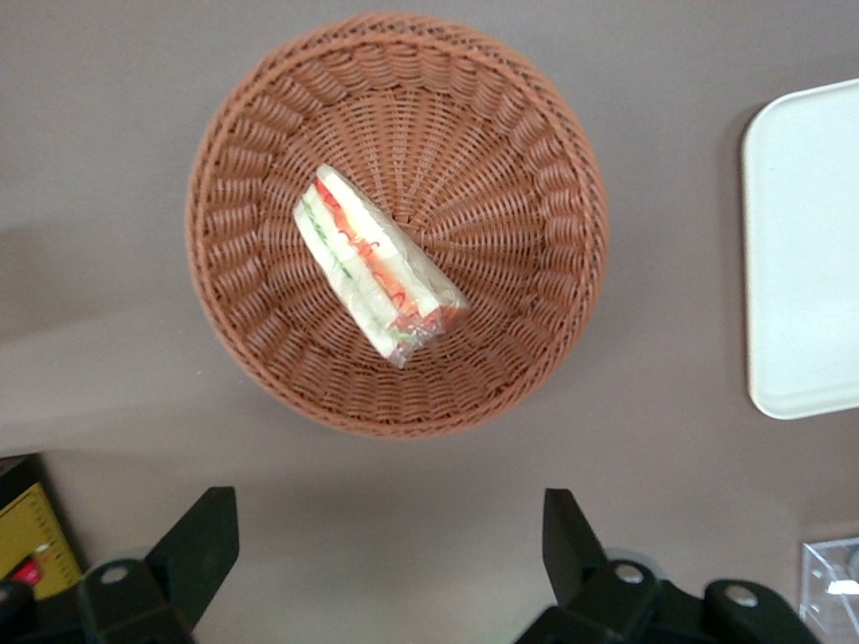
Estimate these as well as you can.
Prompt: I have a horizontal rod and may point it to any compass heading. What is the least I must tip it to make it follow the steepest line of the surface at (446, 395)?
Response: 59°.

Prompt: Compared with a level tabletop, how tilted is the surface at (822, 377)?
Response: 0°.

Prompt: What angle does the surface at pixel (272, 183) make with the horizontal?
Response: 0°.

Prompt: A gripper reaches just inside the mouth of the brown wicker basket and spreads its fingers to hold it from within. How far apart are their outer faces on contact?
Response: 27.3 cm.

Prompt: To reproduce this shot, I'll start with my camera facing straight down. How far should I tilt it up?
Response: 17°.

